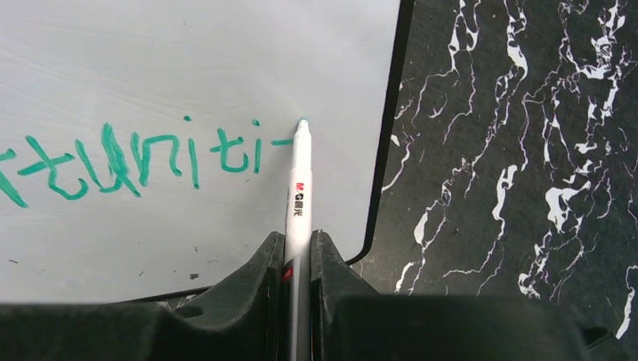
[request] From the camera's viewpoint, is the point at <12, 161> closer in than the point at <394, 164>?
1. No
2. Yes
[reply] 2.
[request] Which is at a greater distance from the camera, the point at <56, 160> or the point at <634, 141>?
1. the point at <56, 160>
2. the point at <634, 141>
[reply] 2.
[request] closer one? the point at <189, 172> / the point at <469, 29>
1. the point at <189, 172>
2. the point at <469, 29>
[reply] 1.
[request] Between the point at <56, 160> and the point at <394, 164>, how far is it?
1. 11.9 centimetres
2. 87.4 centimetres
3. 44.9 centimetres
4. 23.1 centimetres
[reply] 4.
